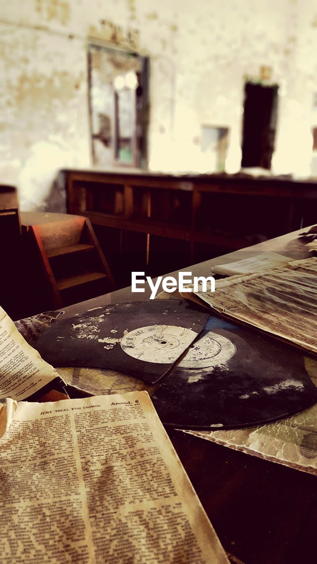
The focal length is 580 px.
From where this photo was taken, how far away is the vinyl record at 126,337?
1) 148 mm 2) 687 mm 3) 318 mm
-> 2)
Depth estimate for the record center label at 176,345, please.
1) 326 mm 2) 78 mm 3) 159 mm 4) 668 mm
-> 4)
